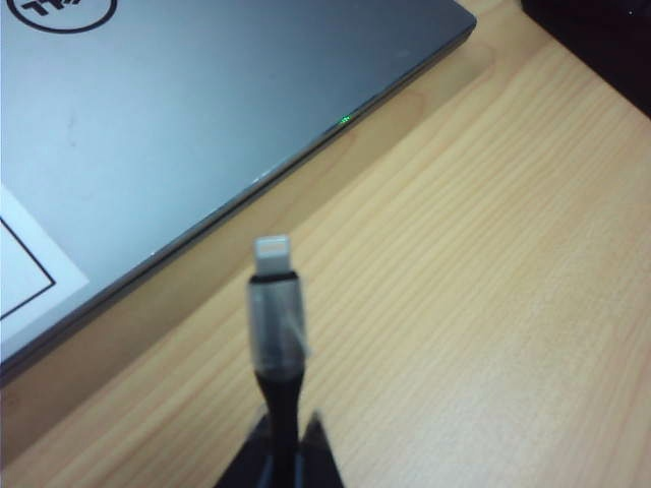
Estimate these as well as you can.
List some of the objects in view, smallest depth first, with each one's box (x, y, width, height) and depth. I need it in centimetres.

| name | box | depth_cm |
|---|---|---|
| gray Dell laptop | [0, 0, 475, 372] | 16.9 |
| black object | [522, 0, 129, 117] | 27.3 |

